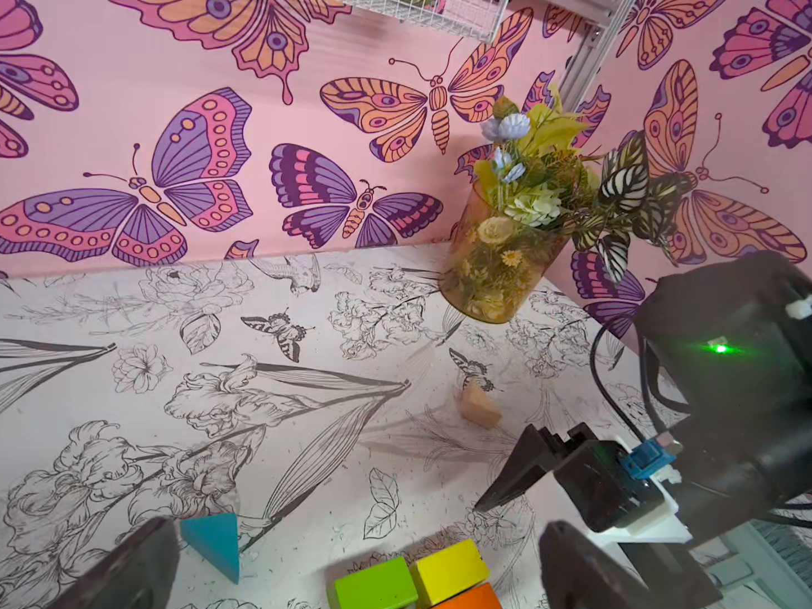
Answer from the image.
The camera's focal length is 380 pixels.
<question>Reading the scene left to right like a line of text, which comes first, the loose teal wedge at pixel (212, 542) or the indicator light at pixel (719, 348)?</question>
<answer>The loose teal wedge.</answer>
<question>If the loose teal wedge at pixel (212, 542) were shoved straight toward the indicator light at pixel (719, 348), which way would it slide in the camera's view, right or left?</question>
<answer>Right.</answer>
